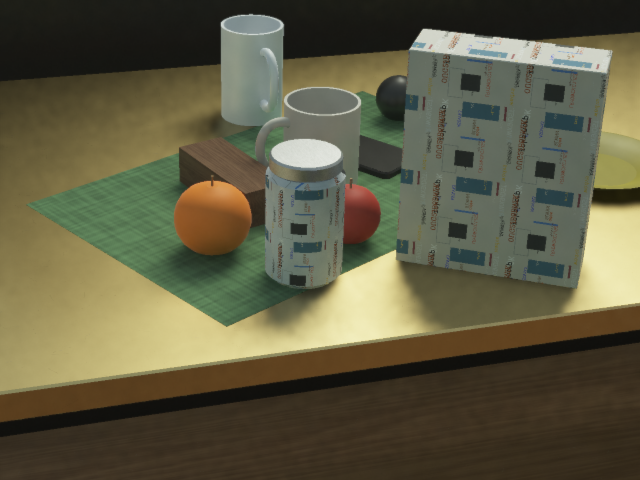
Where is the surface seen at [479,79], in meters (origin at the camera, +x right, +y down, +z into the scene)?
(0.139, -0.140, 1.137)

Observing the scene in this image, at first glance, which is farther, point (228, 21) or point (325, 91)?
point (228, 21)

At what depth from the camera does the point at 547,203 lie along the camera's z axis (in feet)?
3.844

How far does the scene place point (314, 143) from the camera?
1.176 metres

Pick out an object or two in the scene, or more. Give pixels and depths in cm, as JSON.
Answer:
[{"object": "ball", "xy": [392, 97], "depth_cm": 151.3}, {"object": "mug", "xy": [251, 69], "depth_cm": 148.8}]

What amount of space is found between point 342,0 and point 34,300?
83.6cm

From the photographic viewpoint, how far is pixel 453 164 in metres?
1.180

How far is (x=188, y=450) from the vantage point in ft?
6.529

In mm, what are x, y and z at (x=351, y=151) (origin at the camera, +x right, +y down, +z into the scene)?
(33, -92, 1354)

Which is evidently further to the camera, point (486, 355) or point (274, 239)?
point (486, 355)

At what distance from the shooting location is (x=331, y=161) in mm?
1143

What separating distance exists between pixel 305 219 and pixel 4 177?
400 millimetres

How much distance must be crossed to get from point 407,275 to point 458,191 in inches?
3.68

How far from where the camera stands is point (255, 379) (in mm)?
1097

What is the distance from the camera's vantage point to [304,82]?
165.2 centimetres

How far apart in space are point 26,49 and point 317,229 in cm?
74.4

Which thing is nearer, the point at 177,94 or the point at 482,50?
the point at 482,50

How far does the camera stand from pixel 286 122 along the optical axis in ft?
4.392
